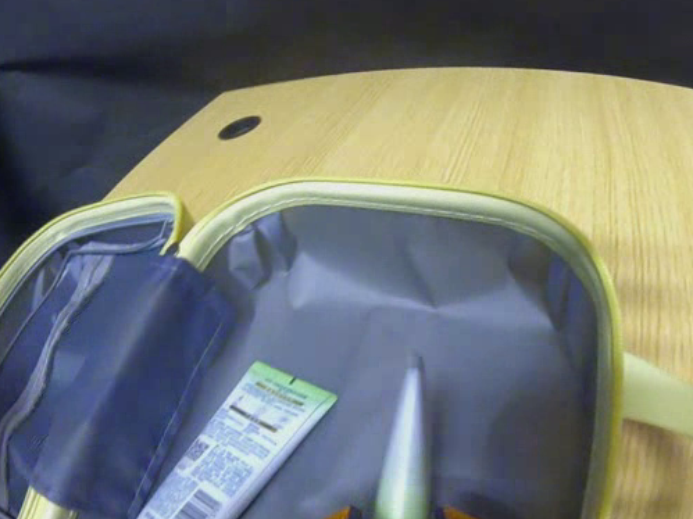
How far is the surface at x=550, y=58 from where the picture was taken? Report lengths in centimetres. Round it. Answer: 38
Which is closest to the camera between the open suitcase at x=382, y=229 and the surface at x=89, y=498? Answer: surface at x=89, y=498
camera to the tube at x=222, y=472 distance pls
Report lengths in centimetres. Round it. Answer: 18
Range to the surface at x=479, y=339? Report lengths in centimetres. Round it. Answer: 21
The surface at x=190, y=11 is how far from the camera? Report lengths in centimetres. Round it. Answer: 42
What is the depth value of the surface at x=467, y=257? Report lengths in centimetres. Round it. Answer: 21
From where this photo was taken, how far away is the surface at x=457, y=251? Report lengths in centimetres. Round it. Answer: 21
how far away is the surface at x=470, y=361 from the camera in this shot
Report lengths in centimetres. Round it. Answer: 20
